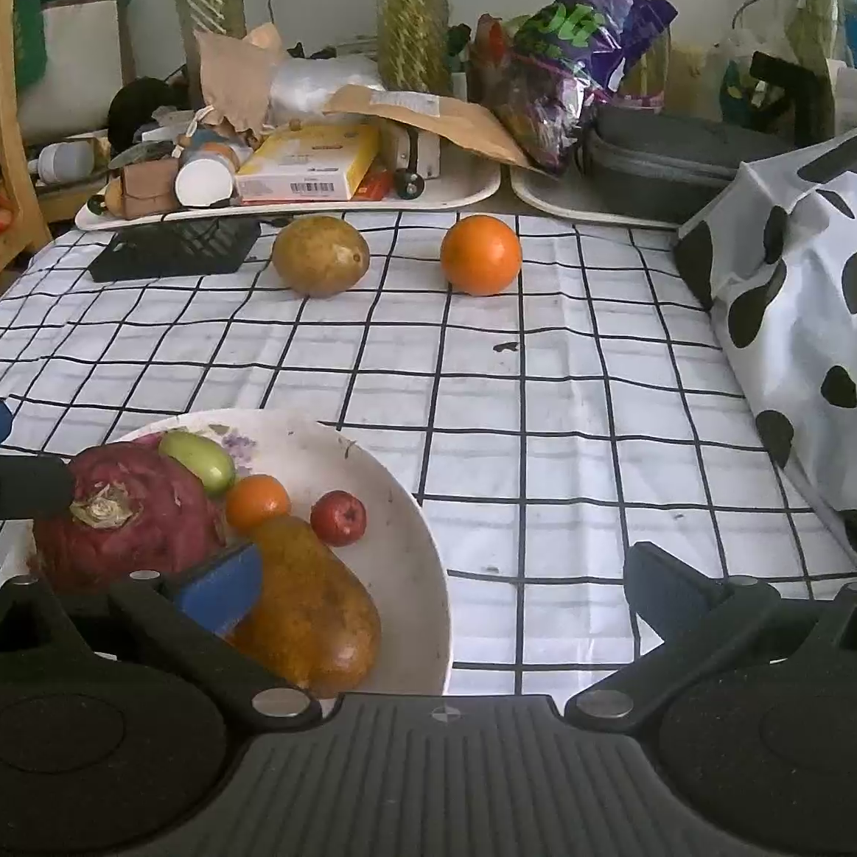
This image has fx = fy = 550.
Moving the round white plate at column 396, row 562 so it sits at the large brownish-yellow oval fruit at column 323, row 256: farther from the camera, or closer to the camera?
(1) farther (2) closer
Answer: (1)
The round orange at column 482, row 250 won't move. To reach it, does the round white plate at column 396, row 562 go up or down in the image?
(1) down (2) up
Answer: (2)
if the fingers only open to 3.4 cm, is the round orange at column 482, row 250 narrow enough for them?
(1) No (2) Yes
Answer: (1)
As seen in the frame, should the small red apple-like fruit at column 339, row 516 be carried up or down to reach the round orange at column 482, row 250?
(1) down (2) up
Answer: (2)
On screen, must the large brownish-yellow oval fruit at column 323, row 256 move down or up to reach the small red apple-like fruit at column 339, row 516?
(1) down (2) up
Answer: (1)
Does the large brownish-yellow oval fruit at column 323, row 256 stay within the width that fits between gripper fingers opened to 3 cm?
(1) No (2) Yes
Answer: (1)
